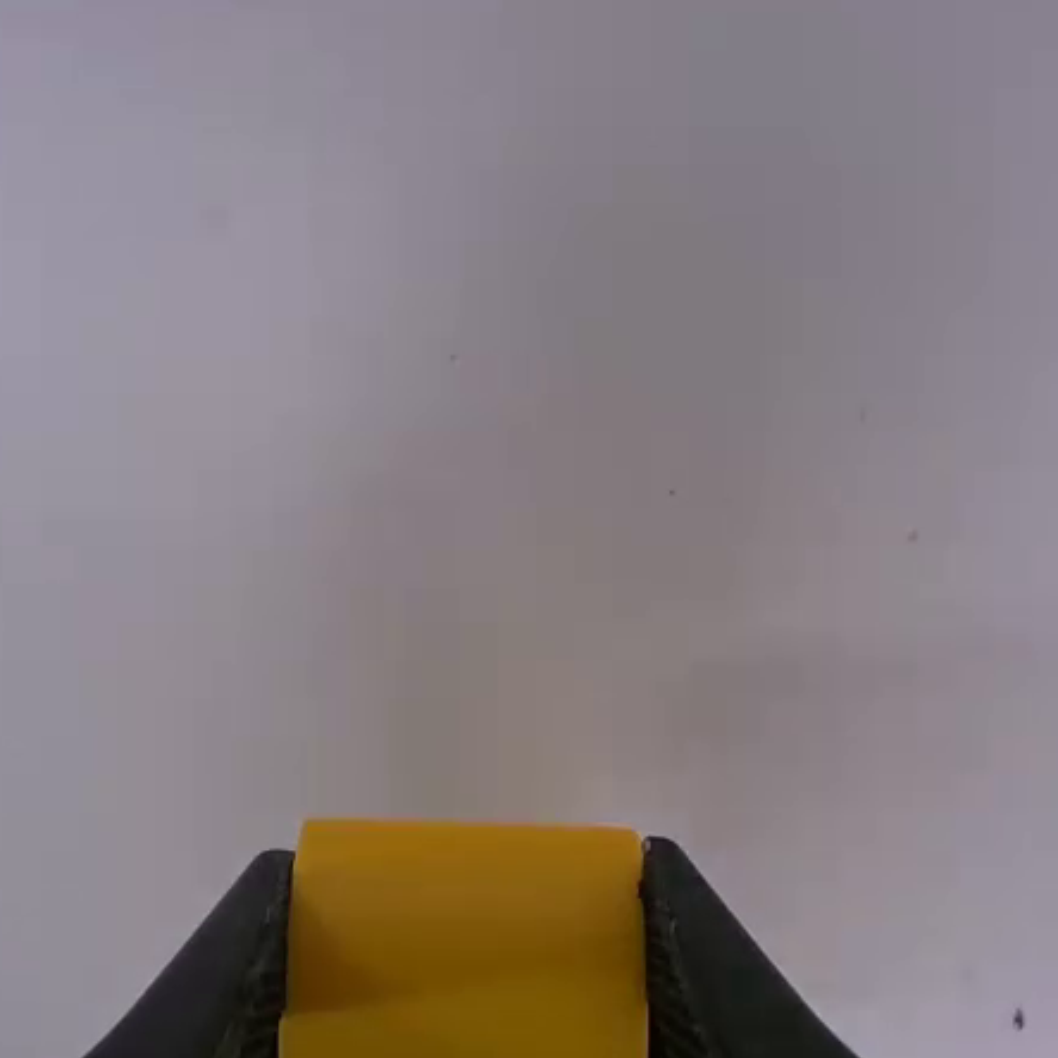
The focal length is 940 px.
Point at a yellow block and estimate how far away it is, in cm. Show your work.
Location: (468, 956)
Endpoints: (289, 969), (642, 969)
Size in the image = 642 - 289 = 353 px
Actual size ≈ 3.1 cm
Distance from the camera = focal length · actual size / size in the image = 940 · 3.1 / 353 = 8.3 cm
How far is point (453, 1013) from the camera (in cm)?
8.2
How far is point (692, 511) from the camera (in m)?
0.122
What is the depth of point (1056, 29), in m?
0.103
